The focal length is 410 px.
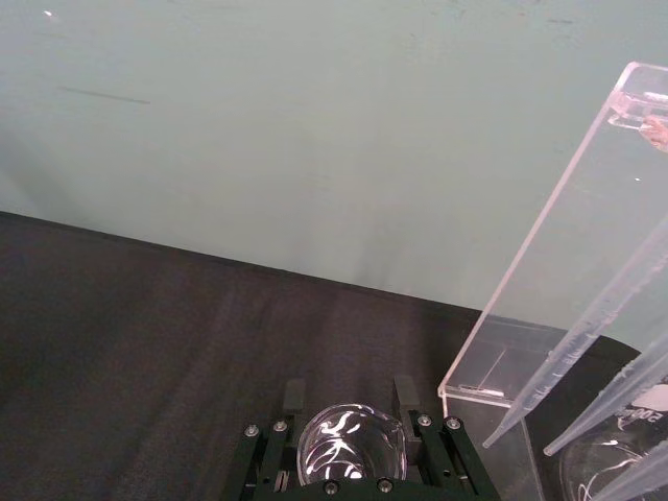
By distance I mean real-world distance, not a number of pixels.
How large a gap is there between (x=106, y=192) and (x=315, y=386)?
1.800 ft

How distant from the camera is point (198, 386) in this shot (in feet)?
0.75

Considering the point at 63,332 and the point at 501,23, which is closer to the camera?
the point at 63,332

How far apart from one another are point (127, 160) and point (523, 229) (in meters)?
0.56

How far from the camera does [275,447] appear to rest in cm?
12.5

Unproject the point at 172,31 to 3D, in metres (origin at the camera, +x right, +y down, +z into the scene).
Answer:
(-0.180, -0.249, 0.461)

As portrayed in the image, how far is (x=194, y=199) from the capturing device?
621 mm

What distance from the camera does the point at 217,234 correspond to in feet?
2.17

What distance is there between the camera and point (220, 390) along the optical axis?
0.748ft

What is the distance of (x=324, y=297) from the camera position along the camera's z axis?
28.6 cm

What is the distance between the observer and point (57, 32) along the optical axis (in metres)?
0.48

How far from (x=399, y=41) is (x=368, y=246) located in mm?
296

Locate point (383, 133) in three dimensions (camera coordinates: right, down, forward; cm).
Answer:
(6.2, -14.4, 50.0)

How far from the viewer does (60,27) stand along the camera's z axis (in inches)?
18.82

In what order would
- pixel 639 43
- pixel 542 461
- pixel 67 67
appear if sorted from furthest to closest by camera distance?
pixel 67 67
pixel 639 43
pixel 542 461

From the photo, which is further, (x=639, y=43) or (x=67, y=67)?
(x=67, y=67)

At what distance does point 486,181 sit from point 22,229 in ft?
1.58
